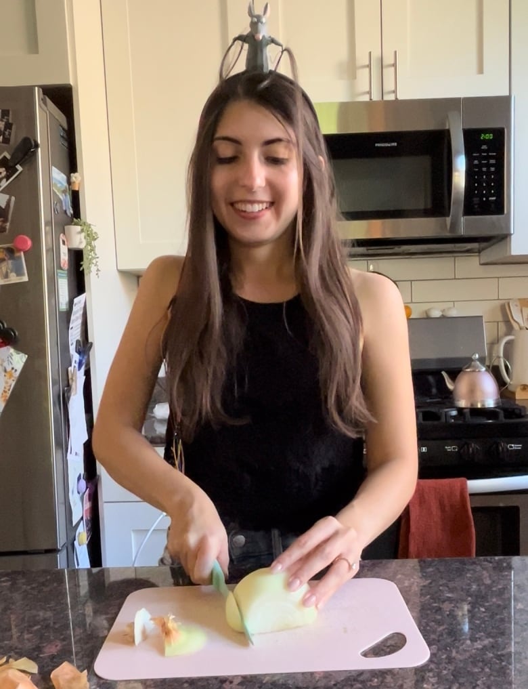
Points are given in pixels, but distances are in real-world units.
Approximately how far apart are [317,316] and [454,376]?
130cm

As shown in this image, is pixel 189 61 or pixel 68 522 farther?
pixel 189 61

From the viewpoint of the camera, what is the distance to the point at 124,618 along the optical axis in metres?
0.63

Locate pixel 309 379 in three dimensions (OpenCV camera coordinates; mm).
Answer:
(65, 51, 921)

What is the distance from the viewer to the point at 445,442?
1.59 meters

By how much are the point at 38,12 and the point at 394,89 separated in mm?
931

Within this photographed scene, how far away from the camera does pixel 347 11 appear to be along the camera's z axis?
176cm

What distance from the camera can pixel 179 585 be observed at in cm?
71

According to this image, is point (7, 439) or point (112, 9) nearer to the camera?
point (7, 439)

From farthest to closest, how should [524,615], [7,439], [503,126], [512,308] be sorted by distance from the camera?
[512,308] → [503,126] → [7,439] → [524,615]

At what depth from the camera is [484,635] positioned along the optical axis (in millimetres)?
579

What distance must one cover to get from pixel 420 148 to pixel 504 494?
0.94m

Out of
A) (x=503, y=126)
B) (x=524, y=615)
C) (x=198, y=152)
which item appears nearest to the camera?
(x=524, y=615)

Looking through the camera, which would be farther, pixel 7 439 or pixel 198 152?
pixel 7 439

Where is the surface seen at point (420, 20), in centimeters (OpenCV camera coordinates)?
(43, -89, 176)

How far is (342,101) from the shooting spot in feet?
5.83

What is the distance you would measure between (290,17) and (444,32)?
16.8 inches

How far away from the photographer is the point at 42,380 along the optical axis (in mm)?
1432

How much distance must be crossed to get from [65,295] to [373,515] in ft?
3.37

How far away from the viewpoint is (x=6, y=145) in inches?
55.4

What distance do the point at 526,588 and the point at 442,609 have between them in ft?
0.34

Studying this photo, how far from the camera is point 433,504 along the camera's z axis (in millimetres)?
1498

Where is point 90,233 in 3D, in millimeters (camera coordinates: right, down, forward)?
(-430, -275, 1589)
